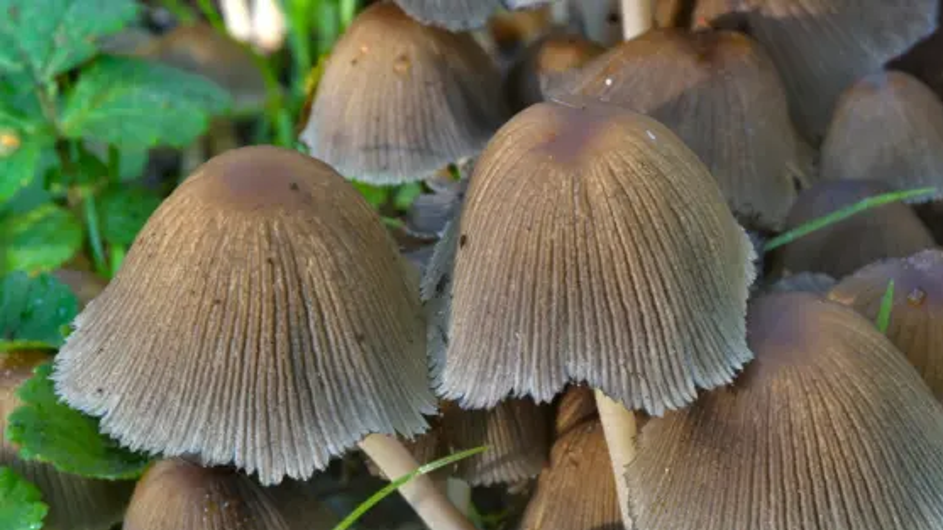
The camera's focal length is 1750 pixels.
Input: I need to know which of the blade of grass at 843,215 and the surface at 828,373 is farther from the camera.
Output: the blade of grass at 843,215
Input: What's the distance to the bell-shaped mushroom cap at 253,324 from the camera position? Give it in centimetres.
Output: 17 cm
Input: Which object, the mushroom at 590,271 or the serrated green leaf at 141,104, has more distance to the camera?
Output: the serrated green leaf
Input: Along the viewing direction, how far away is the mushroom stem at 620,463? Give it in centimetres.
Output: 18 cm
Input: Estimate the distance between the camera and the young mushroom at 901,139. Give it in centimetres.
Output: 21 cm
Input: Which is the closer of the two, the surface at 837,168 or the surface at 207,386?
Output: the surface at 207,386
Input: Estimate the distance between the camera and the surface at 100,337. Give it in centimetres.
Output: 17 cm
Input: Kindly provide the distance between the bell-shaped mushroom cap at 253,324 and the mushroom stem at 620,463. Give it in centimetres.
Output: 4 cm
